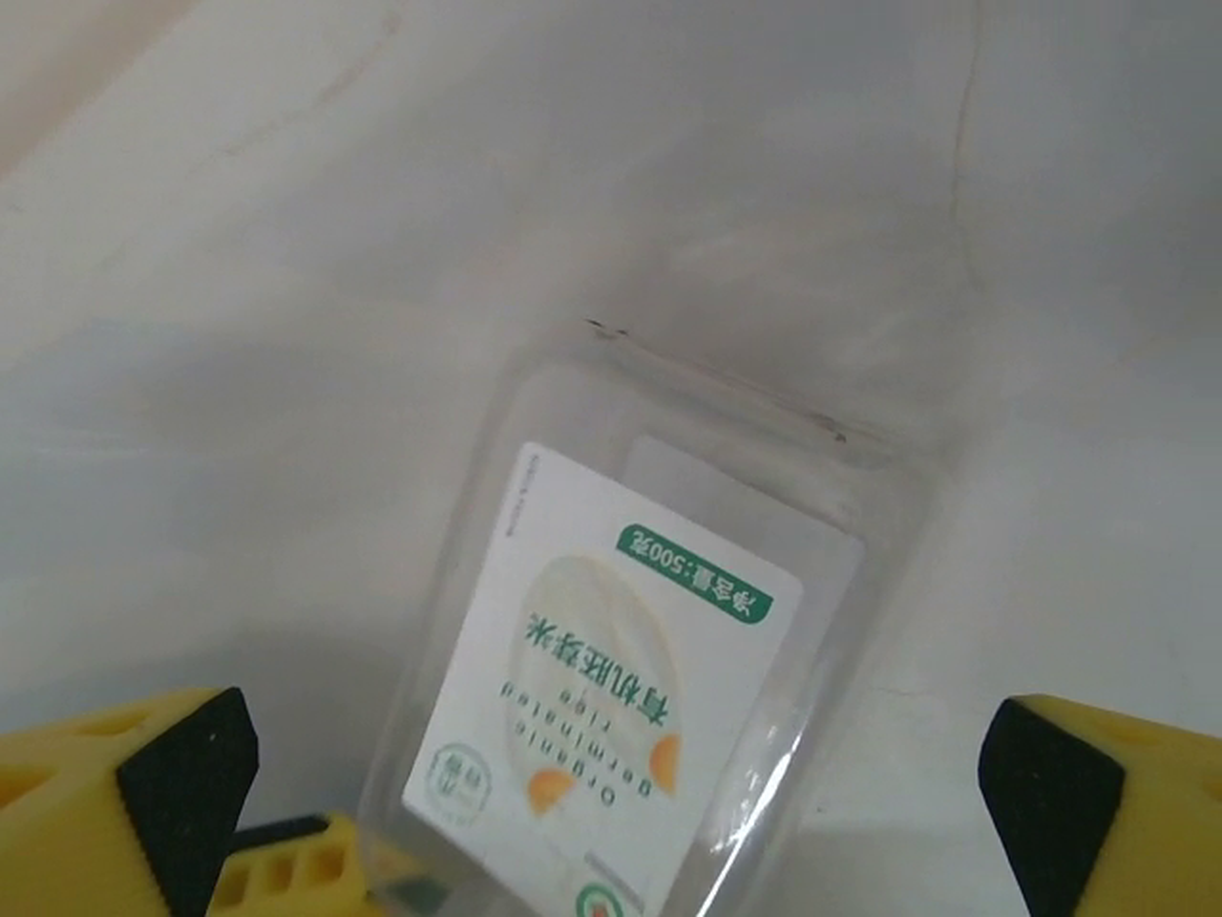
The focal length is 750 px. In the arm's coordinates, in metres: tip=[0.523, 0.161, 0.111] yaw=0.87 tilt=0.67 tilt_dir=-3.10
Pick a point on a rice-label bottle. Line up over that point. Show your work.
Rice-label bottle: at (640, 690)
Going straight down, the gripper lands at: (723, 659)
Error right in the picture ≈ -0.015 m
Error up in the picture ≈ -0.007 m
Picture right, in the arm's axes = (cos(yaw), sin(yaw)) = (cos(0.87), sin(0.87)) = (0.645, 0.764)
Picture up, in the arm's axes = (-sin(yaw), cos(yaw)) = (-0.764, 0.645)
Move = error right · picture right + error up · picture up = -0.015 · (0.645, 0.764) + (-0.007) · (-0.764, 0.645) = (-0.004, -0.016) m
Target = tip + move = (0.523, 0.161) + (-0.004, -0.016) = (0.519, 0.145) m
Distance to move = √((-0.004)² + (-0.016)²) = 0.016 m
Lined up before the move (within 0.02 m)? 0.016 < 0.02, so yes
